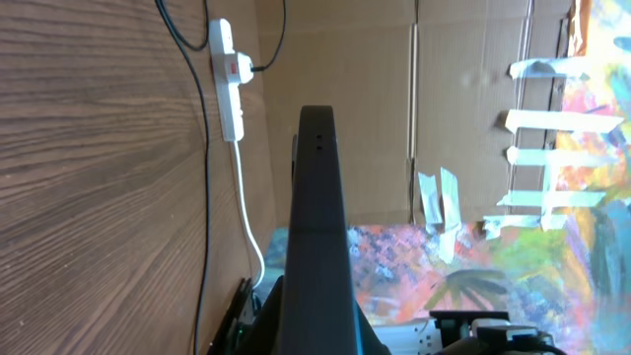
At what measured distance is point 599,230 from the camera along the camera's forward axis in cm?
103.9

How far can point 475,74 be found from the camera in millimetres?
912

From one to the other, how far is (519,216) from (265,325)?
117.5cm

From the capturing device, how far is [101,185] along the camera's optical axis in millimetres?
274

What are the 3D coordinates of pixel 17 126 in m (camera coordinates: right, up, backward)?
(-0.191, 0.033, -0.202)

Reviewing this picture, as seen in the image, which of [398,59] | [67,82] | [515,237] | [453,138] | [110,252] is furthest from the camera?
[515,237]

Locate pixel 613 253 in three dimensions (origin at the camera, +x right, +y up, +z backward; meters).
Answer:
(0.995, -0.254, -1.061)

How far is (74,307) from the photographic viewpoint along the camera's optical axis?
24.0 centimetres

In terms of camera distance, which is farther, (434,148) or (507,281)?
(507,281)

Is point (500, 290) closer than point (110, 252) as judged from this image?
No

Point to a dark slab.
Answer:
(315, 217)

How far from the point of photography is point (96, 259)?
0.865 ft

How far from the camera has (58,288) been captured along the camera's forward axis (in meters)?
0.227

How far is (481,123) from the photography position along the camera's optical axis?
3.124 ft

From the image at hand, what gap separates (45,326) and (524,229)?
1203mm

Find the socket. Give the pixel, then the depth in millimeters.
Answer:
[229,80], 540 millimeters

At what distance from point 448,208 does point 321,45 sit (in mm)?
639

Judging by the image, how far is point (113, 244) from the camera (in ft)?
0.938

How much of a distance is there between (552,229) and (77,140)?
1265mm
